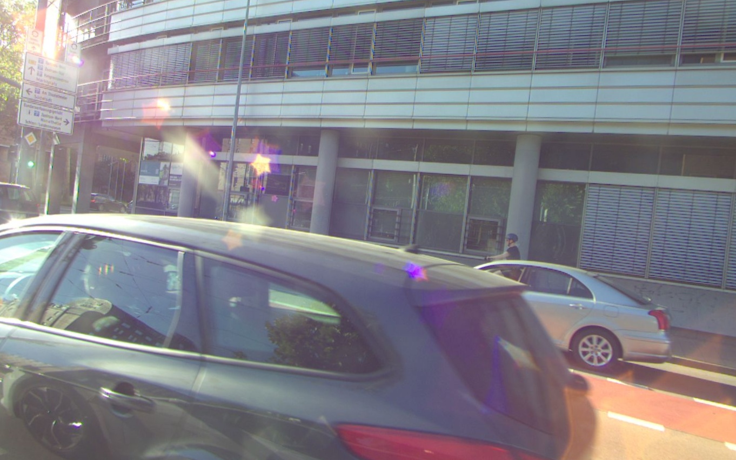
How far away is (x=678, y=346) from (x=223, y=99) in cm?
1492

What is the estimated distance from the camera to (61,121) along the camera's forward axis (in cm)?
2147

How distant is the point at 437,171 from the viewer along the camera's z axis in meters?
15.8

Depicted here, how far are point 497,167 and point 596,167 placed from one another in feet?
7.85

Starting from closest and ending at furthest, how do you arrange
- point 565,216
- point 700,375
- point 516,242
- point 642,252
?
point 700,375
point 516,242
point 642,252
point 565,216

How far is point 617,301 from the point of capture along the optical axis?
8.43 meters

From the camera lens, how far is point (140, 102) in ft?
66.5

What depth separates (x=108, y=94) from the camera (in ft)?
70.7

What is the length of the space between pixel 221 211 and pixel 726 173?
15.2 meters

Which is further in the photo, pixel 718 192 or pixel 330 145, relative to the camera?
pixel 330 145

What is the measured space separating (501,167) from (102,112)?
1662 cm

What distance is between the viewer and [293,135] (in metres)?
18.2

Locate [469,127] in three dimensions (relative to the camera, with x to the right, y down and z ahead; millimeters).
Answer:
(2651, -2606, 14458)

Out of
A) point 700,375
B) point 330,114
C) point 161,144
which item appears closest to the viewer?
point 700,375

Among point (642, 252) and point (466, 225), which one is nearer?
point (642, 252)

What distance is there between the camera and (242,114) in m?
17.6

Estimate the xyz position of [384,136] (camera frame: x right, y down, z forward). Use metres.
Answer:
(0.47, -2.80, 16.72)

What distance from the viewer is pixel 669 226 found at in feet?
44.7

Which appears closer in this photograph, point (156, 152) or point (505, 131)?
point (505, 131)

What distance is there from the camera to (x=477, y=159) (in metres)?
15.6

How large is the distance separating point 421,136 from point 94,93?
722 inches

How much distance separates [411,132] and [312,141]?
12.9 feet

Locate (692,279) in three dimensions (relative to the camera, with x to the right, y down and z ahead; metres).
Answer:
(7.55, 1.11, 13.39)
